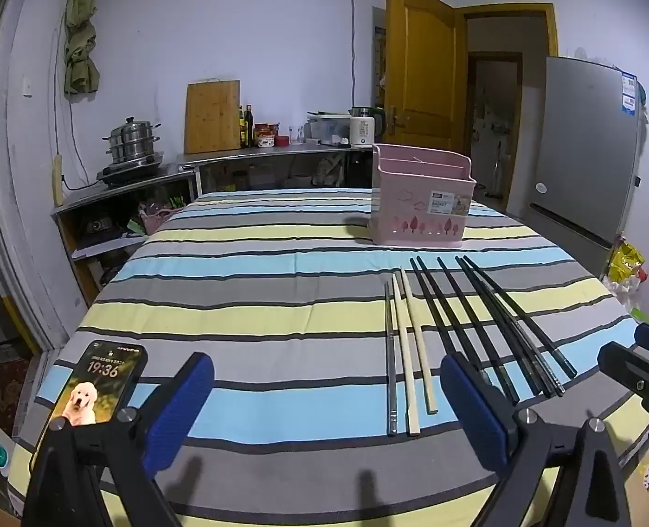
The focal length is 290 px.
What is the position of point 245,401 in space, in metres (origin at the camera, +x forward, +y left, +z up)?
(0.185, 0.058, -0.100)

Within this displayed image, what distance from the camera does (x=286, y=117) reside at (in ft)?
5.398

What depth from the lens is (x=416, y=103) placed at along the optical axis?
1.628 meters

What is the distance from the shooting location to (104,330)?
0.231 m

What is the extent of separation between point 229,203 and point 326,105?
1.494 metres

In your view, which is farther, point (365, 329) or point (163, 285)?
point (163, 285)

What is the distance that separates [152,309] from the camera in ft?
0.878

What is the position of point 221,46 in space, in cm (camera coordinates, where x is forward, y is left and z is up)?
(125.9, 61.6, 130.6)

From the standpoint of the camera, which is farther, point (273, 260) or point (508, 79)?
point (508, 79)

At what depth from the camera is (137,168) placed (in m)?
1.025

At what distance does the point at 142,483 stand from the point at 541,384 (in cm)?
28.1

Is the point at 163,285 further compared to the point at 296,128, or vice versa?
the point at 296,128

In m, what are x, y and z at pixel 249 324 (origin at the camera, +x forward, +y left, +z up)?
(0.258, 0.070, -0.057)

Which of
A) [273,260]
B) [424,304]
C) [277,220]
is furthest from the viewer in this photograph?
[277,220]

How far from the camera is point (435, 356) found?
22.3cm

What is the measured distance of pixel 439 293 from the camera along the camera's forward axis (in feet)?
0.992

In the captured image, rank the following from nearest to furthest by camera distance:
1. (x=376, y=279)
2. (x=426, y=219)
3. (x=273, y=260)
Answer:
1. (x=376, y=279)
2. (x=273, y=260)
3. (x=426, y=219)

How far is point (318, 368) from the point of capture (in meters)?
0.215

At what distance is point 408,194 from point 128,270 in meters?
0.410

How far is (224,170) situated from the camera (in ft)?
4.982

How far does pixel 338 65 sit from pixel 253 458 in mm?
2098

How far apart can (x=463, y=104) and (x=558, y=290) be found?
2125 millimetres

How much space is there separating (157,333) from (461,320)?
1.002 feet
